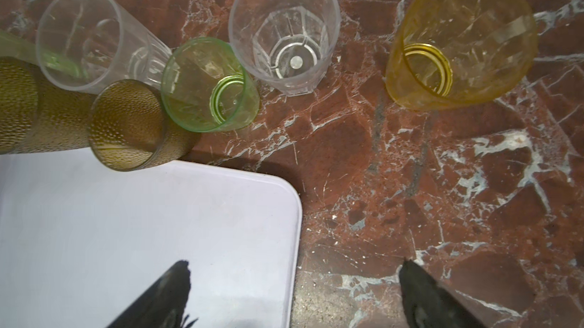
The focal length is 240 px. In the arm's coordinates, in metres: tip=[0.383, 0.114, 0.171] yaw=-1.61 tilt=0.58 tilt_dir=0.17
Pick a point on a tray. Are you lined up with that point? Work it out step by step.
Tray: at (89, 229)
Where the gripper would land: (315, 203)
Offset right in the picture: about -0.269 m
Offset up in the picture: about -0.035 m
Picture right, in the arm's axes = (cos(yaw), sin(yaw)) = (cos(-1.61), sin(-1.61)) = (-0.039, -0.999)
Picture up, in the arm's axes = (-sin(yaw), cos(yaw)) = (0.999, -0.039)
Move = offset right * picture right + offset up * picture up = -0.269 * (-0.039, -0.999) + (-0.035) * (0.999, -0.039) = (-0.024, 0.270) m
New position = tip + move = (0.383, 0.114) + (-0.024, 0.270) = (0.359, 0.384) m
Length of the move = sqrt((-0.024)^2 + 0.270^2) = 0.271 m
Lined up (within 0.02 m)? 0.271 >= 0.02, so no
